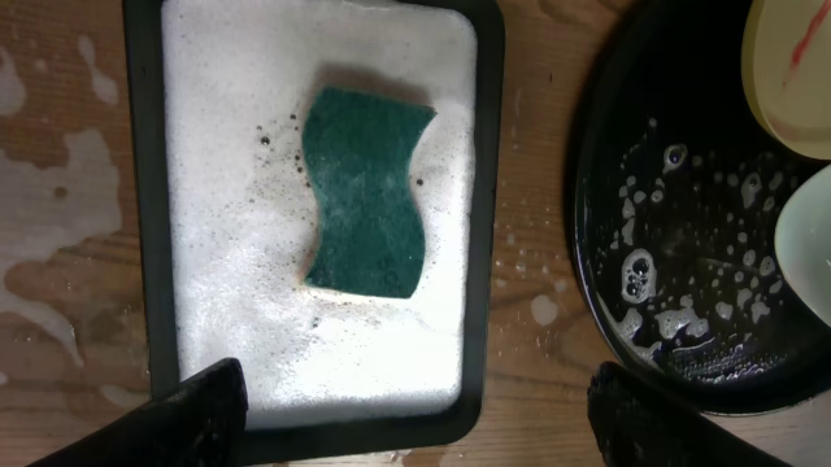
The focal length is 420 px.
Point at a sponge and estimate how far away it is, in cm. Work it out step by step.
Position in the image: (366, 192)
Edges: (356, 293), (370, 94)
Span in pixels = √((370 − 356)² + (293 − 94)²) = 199 px
Physical span ≈ 11.2 cm
Distance = focal length × physical span / span in pixels = 420 × 11.2 / 199 = 23.6 cm
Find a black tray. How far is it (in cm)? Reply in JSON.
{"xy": [675, 195], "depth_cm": 30.7}
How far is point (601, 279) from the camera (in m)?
0.304
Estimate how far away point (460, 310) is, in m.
0.276
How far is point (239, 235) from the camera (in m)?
0.240
